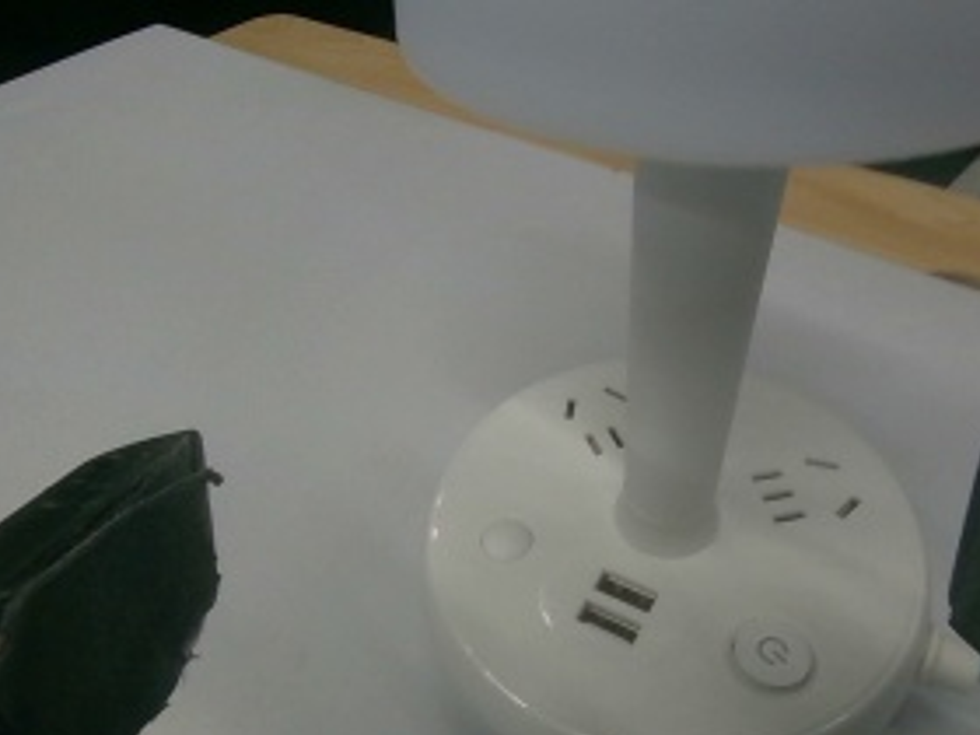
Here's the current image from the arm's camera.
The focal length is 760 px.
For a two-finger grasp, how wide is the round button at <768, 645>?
1.6 centimetres.
